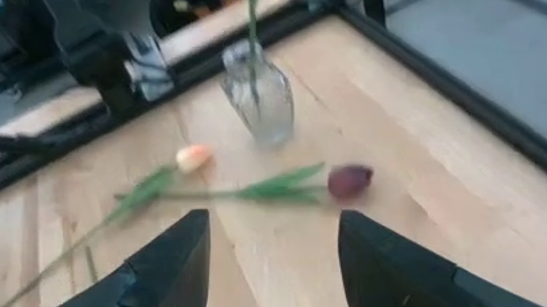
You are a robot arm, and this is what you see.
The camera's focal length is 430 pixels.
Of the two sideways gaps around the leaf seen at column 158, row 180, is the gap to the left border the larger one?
no
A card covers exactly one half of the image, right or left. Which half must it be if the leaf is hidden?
left
